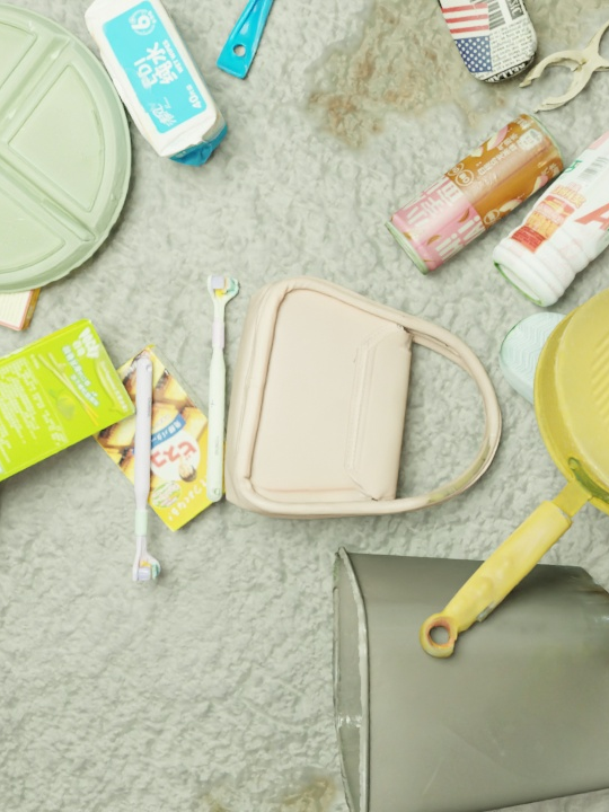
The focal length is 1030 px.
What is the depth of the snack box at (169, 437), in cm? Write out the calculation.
Endpoints: (118, 372), (206, 482)
Real size: about 12.1 cm
Apparent size = sqrt((206 - 118)^2 + (482 - 372)^2) = 141 px
Distance = focal length * real size / apparent size = 1030 * 12.1 / 141 = 88.4 cm
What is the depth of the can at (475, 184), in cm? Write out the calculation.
Endpoints: (403, 249), (550, 134)
Real size: about 15.3 cm
Apparent size = sqrt((550 - 403)^2 + (249 - 134)^2) = 187 px
Distance = focal length * real size / apparent size = 1030 * 15.3 / 187 = 84.3 cm
